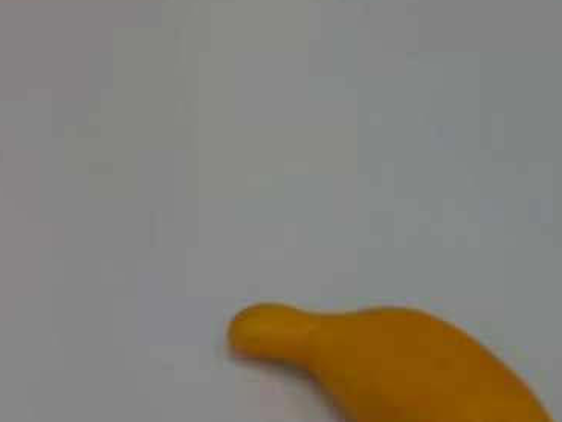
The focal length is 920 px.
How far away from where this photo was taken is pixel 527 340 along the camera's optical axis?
0.937ft

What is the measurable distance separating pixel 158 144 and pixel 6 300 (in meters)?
0.096

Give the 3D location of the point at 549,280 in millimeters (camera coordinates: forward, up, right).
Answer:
(308, -23, 89)

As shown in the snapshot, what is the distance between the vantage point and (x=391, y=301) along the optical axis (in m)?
0.294

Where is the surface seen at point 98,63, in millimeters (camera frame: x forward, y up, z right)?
(396, 63, -78)

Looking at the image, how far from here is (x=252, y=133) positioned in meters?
0.364

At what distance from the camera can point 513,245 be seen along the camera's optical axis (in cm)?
32.1

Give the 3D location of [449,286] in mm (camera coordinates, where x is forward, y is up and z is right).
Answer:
(302, -25, 55)

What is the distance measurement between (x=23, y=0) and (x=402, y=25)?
0.178m

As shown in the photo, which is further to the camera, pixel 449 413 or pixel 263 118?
pixel 263 118

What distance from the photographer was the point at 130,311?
0.282 metres

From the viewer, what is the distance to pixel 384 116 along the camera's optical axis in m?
0.380

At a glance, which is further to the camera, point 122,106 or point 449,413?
point 122,106

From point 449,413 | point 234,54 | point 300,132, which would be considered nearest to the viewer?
point 449,413

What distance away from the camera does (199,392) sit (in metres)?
0.259

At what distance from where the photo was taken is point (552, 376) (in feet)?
0.900

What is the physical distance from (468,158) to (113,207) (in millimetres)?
139

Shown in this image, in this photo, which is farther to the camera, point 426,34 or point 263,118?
point 426,34

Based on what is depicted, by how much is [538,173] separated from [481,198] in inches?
1.20

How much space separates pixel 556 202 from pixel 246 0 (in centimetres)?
18.8

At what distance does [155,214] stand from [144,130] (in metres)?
0.052

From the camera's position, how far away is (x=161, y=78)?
1.282 feet

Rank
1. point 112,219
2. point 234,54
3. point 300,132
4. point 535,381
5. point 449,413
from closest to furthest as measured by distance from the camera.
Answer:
point 449,413, point 535,381, point 112,219, point 300,132, point 234,54
